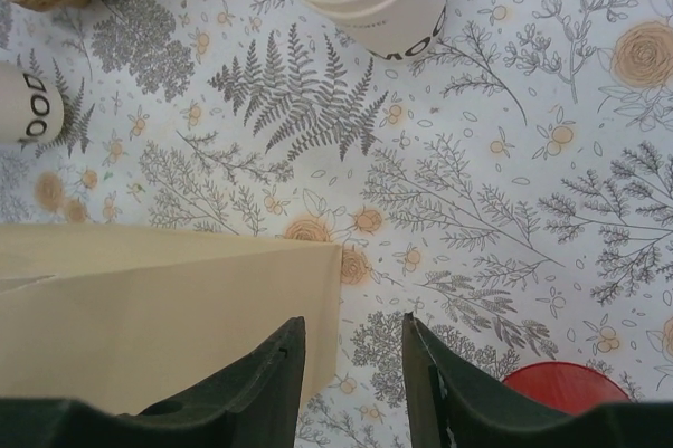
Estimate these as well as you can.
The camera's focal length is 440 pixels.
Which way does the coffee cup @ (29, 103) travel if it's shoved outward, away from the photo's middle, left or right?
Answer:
left
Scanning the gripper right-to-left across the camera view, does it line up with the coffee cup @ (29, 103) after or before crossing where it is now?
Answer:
after
